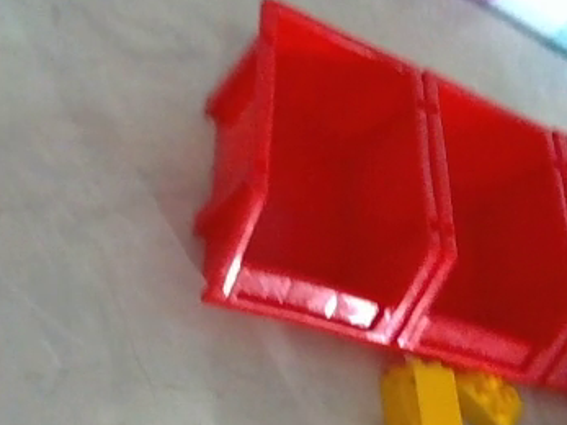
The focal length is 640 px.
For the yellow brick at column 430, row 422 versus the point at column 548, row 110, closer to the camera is the yellow brick at column 430, row 422.
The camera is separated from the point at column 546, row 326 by 43 cm.
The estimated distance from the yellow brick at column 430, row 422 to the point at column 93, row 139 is 26 cm.
